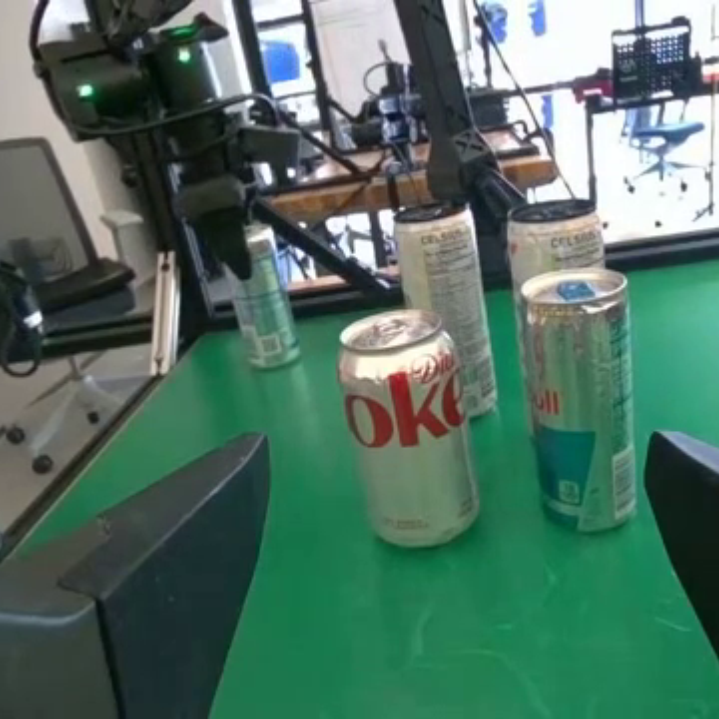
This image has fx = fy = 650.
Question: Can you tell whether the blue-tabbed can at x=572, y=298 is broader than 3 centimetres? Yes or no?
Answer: yes

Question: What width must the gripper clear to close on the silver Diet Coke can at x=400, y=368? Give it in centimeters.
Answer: About 6.0 centimetres, judging by the image.

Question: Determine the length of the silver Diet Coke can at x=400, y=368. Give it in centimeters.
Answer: Approximately 13.3 centimetres.

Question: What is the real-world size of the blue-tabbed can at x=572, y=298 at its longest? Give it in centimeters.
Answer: Roughly 14.3 centimetres at its longest.

